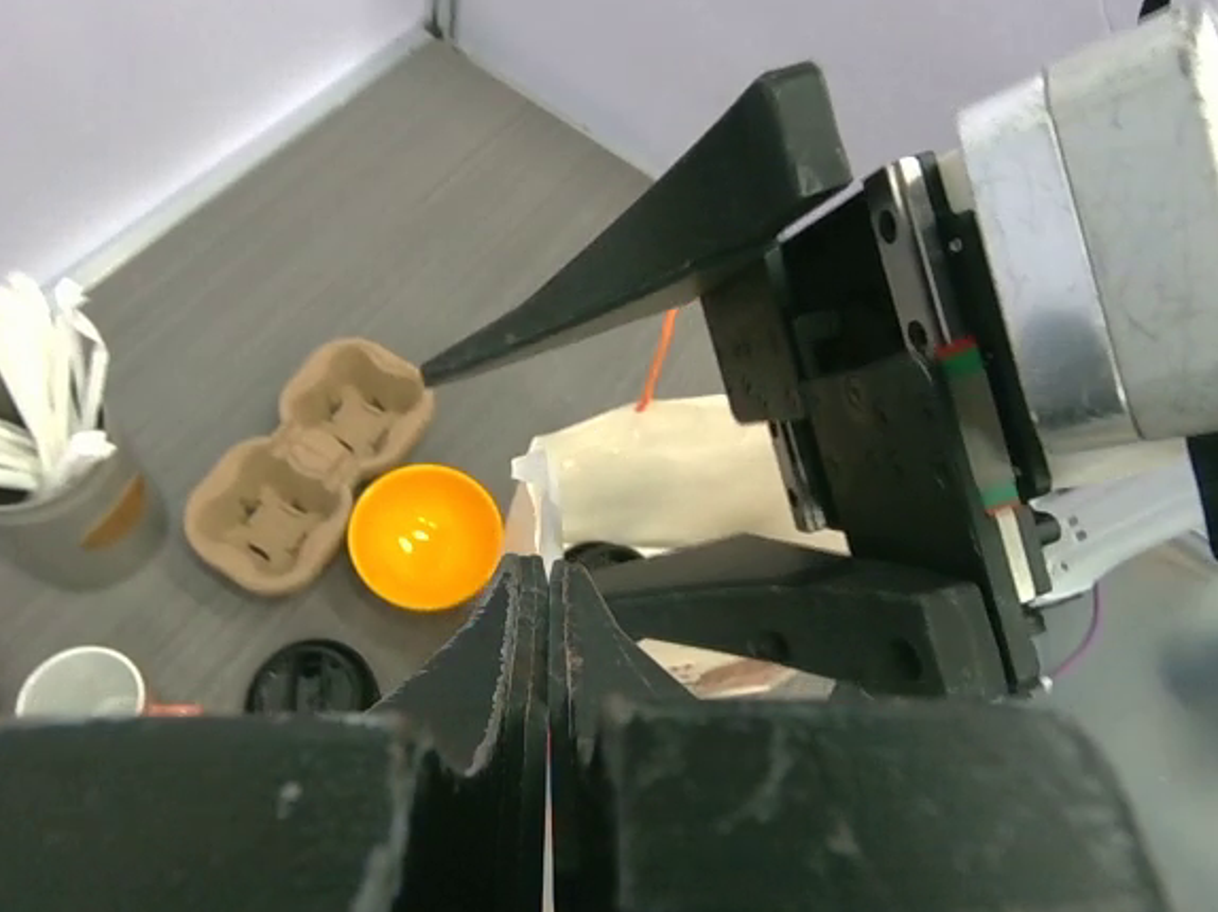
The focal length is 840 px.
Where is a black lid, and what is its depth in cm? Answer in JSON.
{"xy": [317, 675], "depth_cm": 56.8}
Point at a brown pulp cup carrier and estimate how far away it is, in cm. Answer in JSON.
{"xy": [266, 520], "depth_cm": 63.5}
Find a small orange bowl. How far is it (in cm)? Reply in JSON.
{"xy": [425, 527], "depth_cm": 64.0}
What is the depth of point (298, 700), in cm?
55.9
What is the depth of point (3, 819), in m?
0.03
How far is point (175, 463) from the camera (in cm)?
65.7
